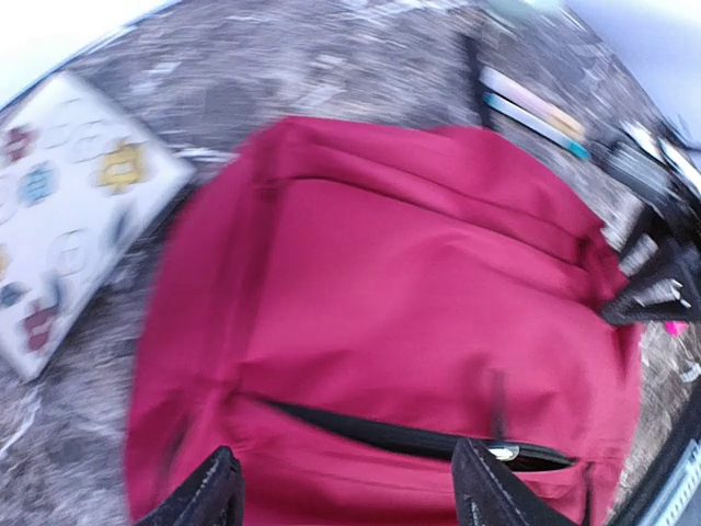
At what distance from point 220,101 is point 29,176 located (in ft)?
0.60

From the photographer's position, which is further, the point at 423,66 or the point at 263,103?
the point at 423,66

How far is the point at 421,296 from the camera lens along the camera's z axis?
0.735 ft

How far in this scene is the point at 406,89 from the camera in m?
0.32

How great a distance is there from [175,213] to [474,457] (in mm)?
257

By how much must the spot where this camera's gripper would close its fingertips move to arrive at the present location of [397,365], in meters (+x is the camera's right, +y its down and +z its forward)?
(0.030, 0.005, 0.121)

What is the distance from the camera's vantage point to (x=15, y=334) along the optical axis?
0.21 m

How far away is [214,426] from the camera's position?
0.20m

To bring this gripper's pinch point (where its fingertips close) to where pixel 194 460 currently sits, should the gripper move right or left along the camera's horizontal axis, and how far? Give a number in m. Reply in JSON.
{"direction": "left", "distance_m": 0.087}

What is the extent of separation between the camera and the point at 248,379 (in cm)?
20.7

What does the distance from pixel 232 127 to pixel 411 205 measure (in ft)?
0.53

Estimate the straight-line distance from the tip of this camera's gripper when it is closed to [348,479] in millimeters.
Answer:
130

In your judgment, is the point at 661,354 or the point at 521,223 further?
the point at 661,354

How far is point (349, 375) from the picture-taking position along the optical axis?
8.23 inches

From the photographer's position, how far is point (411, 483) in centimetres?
19.8

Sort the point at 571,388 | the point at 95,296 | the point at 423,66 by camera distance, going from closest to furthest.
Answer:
the point at 571,388 < the point at 95,296 < the point at 423,66

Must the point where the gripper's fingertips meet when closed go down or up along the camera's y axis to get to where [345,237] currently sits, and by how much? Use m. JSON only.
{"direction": "up", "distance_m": 0.070}

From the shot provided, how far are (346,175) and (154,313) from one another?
154mm

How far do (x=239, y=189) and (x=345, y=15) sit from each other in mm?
246

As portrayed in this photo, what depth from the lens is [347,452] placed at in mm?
198

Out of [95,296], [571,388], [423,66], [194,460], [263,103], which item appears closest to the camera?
[194,460]

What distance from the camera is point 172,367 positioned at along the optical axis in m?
0.21

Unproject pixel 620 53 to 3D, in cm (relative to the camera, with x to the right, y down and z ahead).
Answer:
(44.5, -33.6, 41.6)

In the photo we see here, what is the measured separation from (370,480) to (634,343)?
0.726ft

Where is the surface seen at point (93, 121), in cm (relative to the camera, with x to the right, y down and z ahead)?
(-21.0, -12.2, 25.5)

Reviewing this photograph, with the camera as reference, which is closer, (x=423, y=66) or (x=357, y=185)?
(x=357, y=185)

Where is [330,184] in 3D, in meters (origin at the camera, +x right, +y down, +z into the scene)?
(-0.007, -0.050, 0.233)
